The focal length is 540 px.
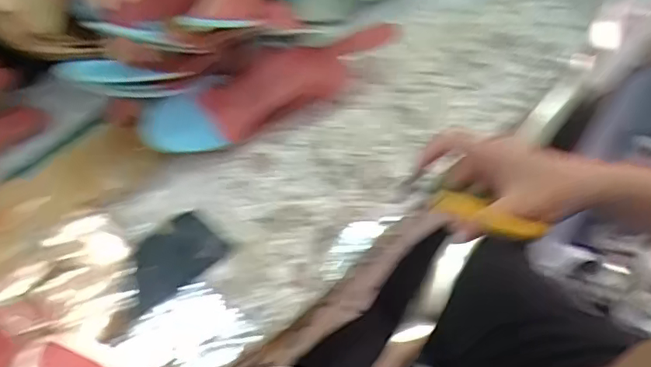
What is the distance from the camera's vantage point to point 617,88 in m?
0.881

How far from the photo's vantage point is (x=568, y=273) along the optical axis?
0.866m

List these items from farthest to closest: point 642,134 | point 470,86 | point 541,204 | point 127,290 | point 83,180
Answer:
point 642,134 > point 470,86 > point 83,180 > point 127,290 > point 541,204

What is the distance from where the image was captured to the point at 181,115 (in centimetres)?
59.8

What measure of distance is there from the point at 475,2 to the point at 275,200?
0.370 m

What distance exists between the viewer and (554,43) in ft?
2.166

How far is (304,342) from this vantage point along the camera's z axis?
0.546m

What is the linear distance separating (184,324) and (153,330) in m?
0.029

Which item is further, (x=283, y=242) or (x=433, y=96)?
(x=433, y=96)

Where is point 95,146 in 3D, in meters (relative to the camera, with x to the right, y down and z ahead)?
(-0.245, -0.039, 0.573)

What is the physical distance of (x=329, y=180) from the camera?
0.583 meters

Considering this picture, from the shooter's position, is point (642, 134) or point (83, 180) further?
point (642, 134)

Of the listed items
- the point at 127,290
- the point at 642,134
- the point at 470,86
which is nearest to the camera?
the point at 127,290

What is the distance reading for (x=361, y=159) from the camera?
598 millimetres

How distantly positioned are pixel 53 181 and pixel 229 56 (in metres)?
0.230

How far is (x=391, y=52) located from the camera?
2.185 feet

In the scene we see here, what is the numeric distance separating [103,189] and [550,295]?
497 mm

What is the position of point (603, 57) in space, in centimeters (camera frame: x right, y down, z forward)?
(35.0, -15.8, 67.7)

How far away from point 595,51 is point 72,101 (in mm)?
658

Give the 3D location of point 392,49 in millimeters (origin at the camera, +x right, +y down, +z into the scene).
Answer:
(83, -166, 664)

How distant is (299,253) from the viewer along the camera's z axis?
534 mm
